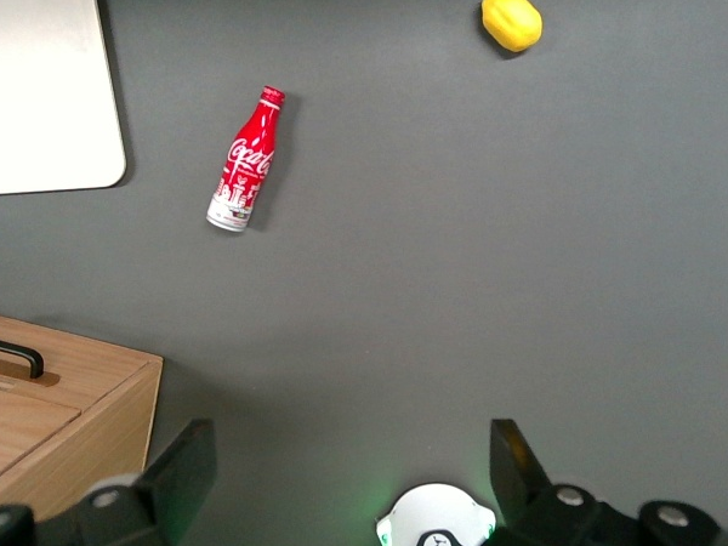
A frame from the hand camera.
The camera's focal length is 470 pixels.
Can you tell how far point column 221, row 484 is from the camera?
76.9 cm
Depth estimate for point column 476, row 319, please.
68.8 cm
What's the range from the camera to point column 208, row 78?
62.1 cm
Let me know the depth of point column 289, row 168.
64.5 cm
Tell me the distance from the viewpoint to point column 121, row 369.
65.5 cm
